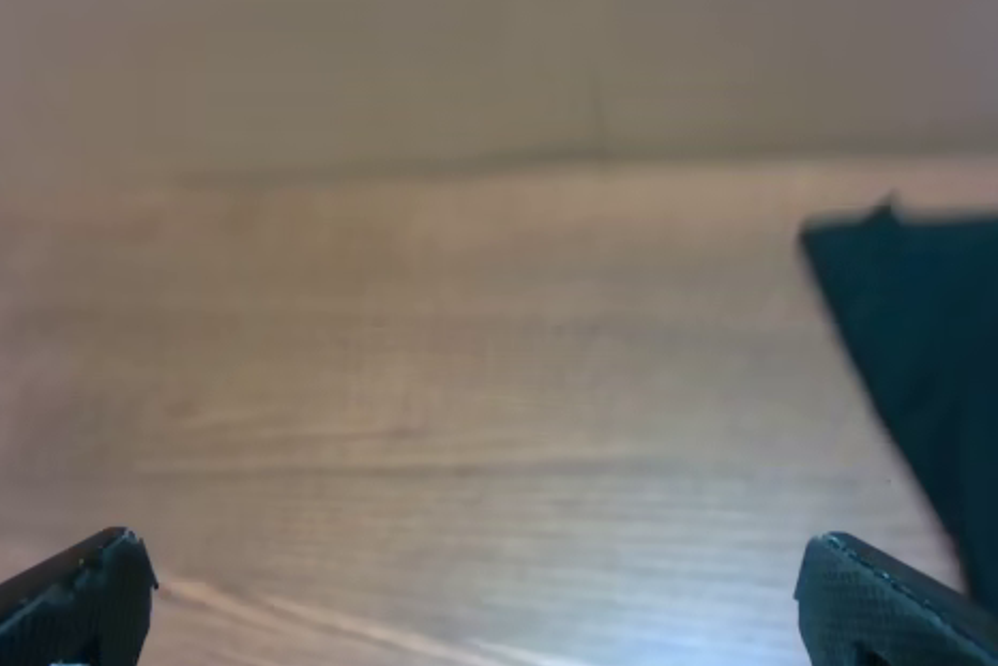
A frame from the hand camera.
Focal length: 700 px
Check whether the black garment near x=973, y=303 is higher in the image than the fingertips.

yes

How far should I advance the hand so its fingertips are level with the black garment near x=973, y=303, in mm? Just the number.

297

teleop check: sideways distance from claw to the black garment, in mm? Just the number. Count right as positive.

+289

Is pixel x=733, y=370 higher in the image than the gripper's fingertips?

yes

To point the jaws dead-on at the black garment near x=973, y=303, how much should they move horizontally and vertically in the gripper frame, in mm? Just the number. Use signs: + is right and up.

(+289, -89)

